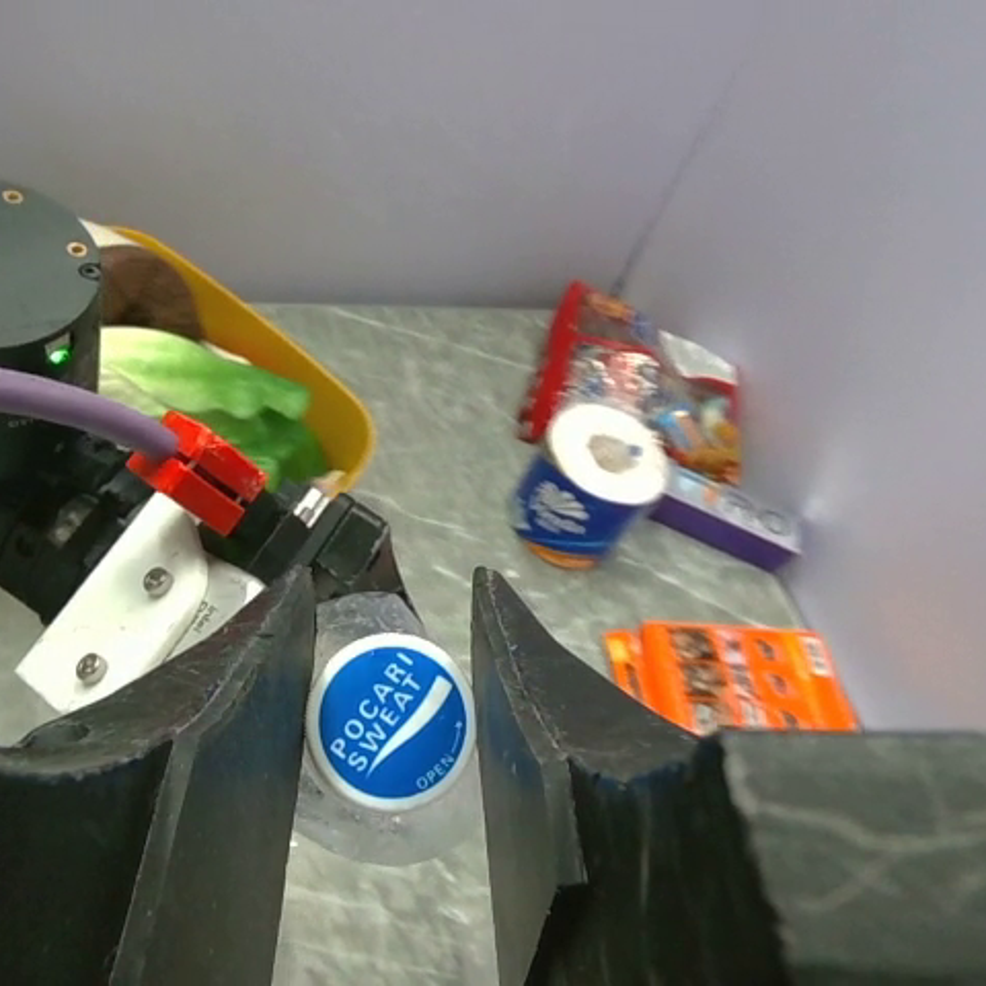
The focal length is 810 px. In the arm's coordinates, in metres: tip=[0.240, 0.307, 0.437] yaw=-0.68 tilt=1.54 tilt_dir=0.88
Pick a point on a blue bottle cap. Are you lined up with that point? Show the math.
Blue bottle cap: pixel (389, 719)
Going straight down, the gripper lands at: (229, 946)
Gap right in the picture ≈ 0.000 m
Gap up in the picture ≈ -0.027 m, ignoring height (the point only appears above the landing spot because of the viewpoint)
Picture right, in the arm's axes = (cos(yaw), sin(yaw)) = (cos(-0.68), sin(-0.68)) = (0.778, -0.629)
Picture up, in the arm's axes = (-sin(yaw), cos(yaw)) = (0.629, 0.778)
Move = gap right × picture right + gap up × picture up = 0.000 × (0.778, -0.629) + (-0.027) × (0.629, 0.778) = (-0.017, -0.021) m
Goal = tip + move = (0.240, 0.307) + (-0.017, -0.021) = (0.223, 0.286) m
Distance to move = √((-0.017)² + (-0.021)²) = 0.027 m
Lined up (within 0.02 m)? 0.027 ≥ 0.02, so no
